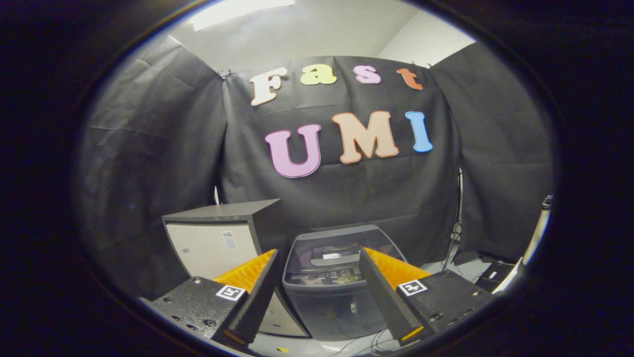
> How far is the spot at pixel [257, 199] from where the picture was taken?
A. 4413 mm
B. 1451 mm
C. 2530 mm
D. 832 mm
D. 832 mm
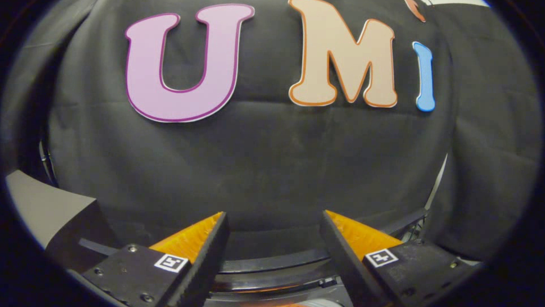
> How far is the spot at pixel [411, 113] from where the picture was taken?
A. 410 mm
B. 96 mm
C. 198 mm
A. 410 mm
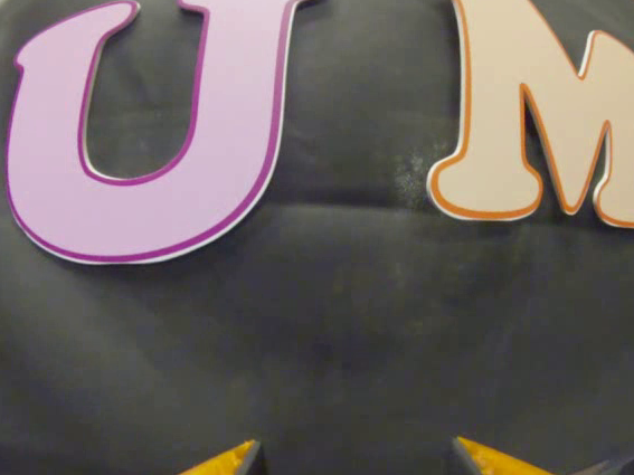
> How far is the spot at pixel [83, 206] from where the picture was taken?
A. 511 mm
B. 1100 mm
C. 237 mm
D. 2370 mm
C. 237 mm
